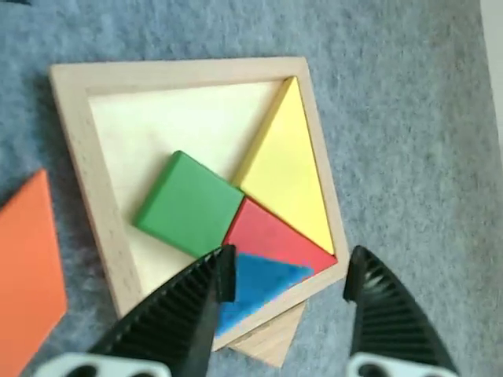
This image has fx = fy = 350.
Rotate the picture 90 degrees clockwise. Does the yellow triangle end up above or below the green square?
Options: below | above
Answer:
below
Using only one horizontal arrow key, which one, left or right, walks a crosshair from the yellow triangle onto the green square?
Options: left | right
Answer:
left
